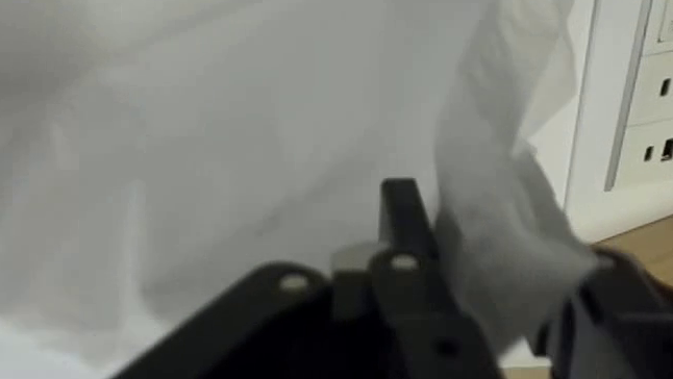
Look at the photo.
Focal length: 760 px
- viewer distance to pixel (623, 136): 31.9 cm
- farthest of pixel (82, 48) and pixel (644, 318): Pixel (82, 48)
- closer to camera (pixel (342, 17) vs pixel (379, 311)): Pixel (379, 311)
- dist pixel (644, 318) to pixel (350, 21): 13.5 cm
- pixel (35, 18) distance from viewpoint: 21.7 cm
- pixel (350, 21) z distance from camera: 21.8 cm
